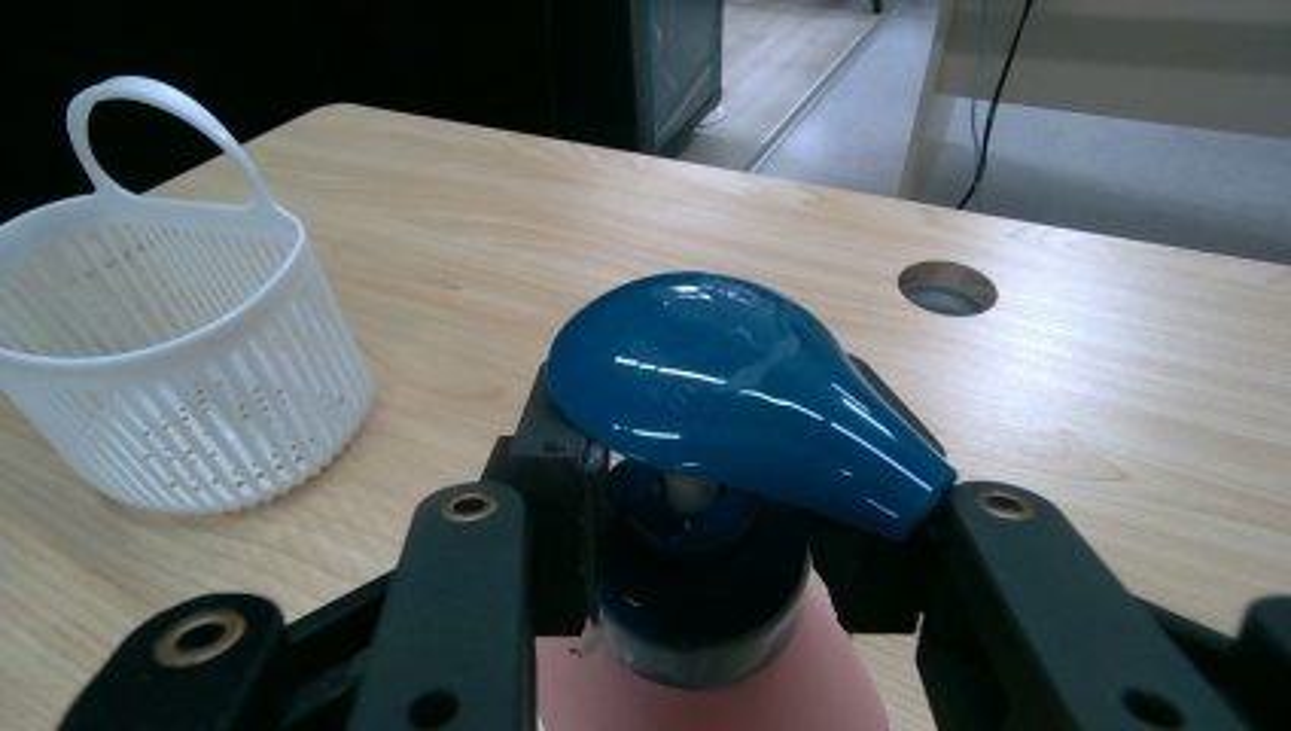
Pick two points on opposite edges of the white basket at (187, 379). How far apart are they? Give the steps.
Real size ≈ 15.4 cm
Edge pixels: (68, 200), (292, 485)
Size in the image = √((292 − 68)² + (485 − 200)²) = 362 px
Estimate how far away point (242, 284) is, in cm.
29.1
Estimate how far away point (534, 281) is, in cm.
37.2
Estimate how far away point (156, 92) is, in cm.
23.1
